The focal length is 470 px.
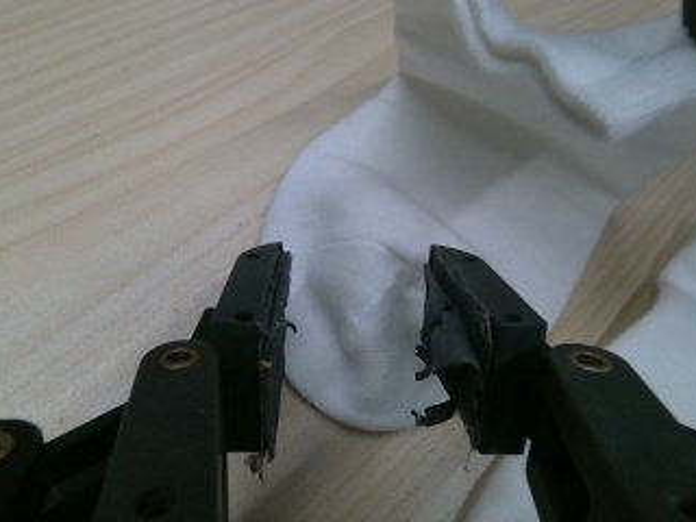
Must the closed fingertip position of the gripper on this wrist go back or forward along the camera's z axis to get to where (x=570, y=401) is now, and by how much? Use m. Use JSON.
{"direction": "back", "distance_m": 0.057}

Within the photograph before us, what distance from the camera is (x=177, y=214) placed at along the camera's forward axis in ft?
0.401

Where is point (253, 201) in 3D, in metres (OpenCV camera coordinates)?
(-0.026, -0.016, 0.129)

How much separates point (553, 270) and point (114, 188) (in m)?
0.120

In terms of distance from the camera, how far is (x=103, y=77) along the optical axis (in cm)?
14.1

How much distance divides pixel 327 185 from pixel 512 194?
0.055 metres

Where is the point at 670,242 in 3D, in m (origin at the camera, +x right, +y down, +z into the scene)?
(0.098, -0.006, 0.150)

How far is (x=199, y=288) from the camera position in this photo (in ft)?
0.372

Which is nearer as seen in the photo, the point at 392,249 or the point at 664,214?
the point at 392,249

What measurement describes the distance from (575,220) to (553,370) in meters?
0.093

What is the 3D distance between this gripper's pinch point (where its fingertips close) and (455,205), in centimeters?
3.8

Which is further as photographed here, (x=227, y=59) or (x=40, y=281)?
(x=227, y=59)

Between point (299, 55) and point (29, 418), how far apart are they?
0.134 meters

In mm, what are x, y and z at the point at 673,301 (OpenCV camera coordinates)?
(88, 11, 133)

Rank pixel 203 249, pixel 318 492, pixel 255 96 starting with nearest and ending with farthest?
1. pixel 318 492
2. pixel 203 249
3. pixel 255 96

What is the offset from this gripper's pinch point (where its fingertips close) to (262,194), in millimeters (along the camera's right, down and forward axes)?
(-26, -26, 17)

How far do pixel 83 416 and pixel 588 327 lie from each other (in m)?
0.124

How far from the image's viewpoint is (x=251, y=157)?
136 mm

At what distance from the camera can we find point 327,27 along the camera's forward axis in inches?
6.81

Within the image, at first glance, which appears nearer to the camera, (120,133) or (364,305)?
(364,305)

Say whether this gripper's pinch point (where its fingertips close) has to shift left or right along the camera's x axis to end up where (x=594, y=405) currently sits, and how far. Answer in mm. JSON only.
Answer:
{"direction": "right", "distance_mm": 26}

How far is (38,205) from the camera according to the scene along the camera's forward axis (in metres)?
0.116

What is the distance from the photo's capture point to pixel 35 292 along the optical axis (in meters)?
0.105

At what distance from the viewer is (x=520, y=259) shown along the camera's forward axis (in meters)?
0.127

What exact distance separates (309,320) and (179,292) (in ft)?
0.113

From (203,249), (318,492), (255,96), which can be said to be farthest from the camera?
(255,96)

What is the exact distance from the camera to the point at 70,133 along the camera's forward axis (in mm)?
129
